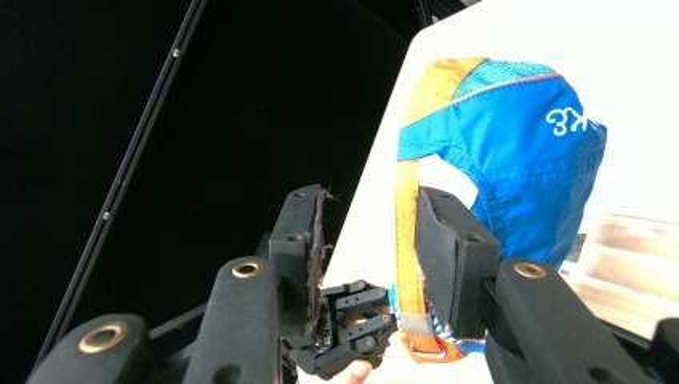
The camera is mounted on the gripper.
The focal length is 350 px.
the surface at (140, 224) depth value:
105.1 centimetres.
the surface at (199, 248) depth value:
113.6 centimetres.
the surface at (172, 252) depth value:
110.2 centimetres.
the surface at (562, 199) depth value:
15.4 centimetres.
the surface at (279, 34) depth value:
115.3 centimetres.
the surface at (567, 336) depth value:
5.3 centimetres.
